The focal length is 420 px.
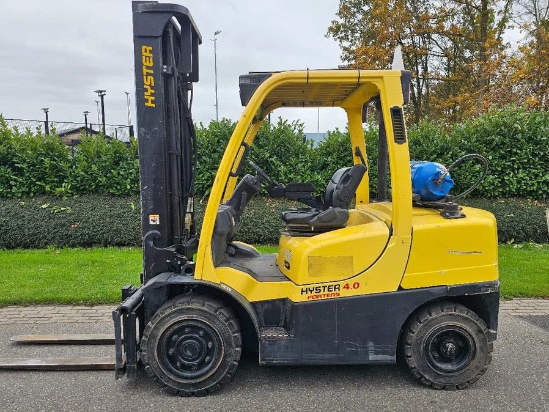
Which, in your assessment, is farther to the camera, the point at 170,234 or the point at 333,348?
the point at 170,234

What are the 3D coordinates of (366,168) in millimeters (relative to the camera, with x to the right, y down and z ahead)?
(925, -377, 4233)

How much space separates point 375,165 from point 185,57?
6.39 meters

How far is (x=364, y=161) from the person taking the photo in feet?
15.0

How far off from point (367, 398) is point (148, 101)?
3187 mm

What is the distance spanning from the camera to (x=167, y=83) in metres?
3.98

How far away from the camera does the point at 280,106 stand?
4331 mm

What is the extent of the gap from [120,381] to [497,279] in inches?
135

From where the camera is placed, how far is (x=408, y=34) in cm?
1910

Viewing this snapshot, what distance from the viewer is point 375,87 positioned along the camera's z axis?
3.53 meters

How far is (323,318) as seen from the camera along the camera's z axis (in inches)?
137

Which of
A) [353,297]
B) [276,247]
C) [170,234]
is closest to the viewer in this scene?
[353,297]

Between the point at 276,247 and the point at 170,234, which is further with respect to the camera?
the point at 276,247

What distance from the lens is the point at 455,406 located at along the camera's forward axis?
3293 millimetres

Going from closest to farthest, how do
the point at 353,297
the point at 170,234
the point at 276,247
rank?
the point at 353,297 < the point at 170,234 < the point at 276,247

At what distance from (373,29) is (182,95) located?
17.9m

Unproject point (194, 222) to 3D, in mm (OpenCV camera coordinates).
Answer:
(-799, 162, 4196)

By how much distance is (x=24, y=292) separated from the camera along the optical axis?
6.21 metres

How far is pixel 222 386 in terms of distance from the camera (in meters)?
3.59

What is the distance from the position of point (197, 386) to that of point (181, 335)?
436 millimetres

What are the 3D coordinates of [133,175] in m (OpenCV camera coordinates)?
(-3.25, -0.70, 9.77)

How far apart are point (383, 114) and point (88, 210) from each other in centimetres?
782

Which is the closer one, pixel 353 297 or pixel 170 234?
pixel 353 297
